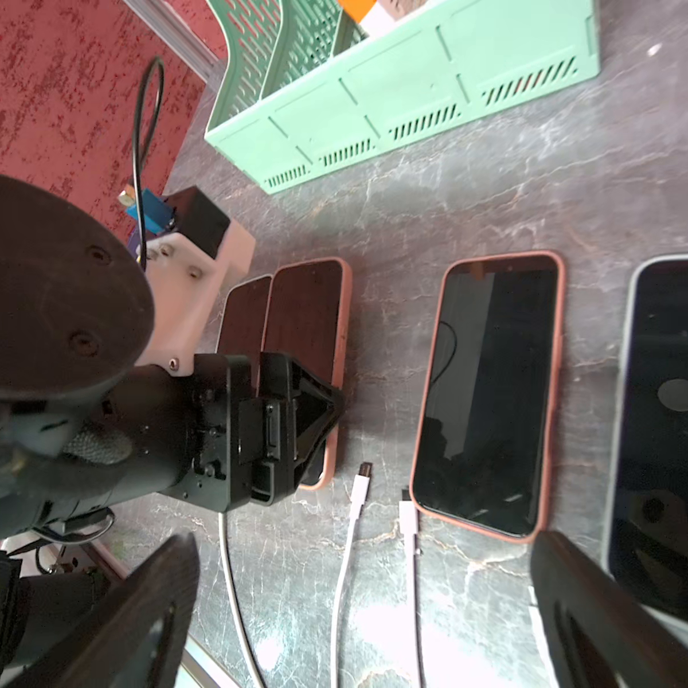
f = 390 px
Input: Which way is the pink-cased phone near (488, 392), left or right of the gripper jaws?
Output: right
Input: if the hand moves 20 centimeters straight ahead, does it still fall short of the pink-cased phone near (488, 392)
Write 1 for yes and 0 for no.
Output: 0
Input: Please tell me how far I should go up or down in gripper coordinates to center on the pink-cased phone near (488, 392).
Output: down: 3.8 centimeters
